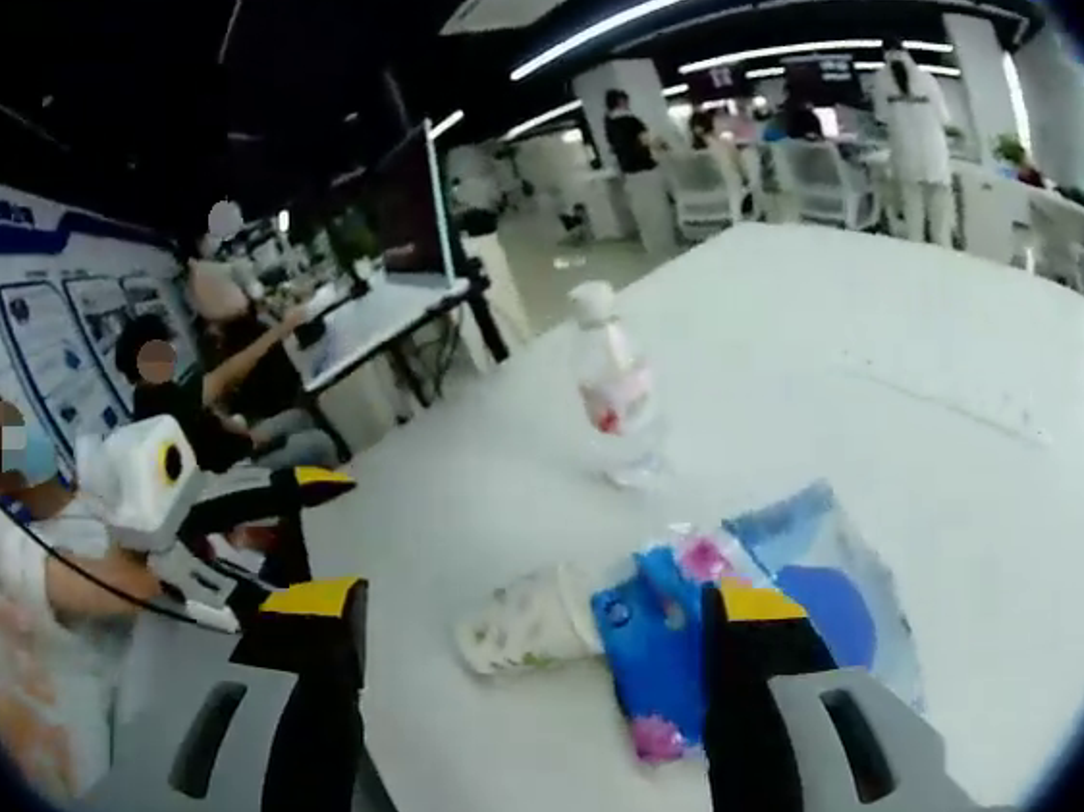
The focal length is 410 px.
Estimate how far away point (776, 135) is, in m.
2.244
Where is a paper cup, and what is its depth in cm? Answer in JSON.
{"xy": [533, 623], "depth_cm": 20.4}
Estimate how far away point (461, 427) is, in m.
0.531
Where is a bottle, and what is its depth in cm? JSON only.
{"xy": [614, 373], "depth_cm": 28.8}
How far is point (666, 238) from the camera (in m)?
3.145
